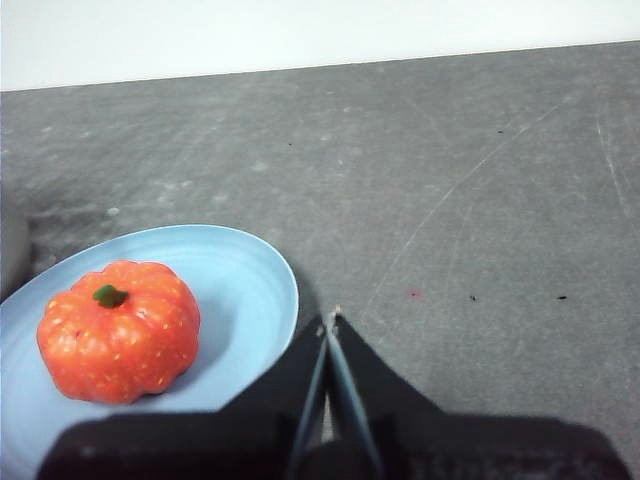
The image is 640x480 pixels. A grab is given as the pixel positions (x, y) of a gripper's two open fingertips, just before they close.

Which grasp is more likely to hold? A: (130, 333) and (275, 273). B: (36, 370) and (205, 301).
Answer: B

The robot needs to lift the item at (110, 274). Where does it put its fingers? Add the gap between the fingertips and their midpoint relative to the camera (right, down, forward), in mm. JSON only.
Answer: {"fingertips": [[39, 376], [199, 289]], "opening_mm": 90, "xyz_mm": [-112, 50, 250]}

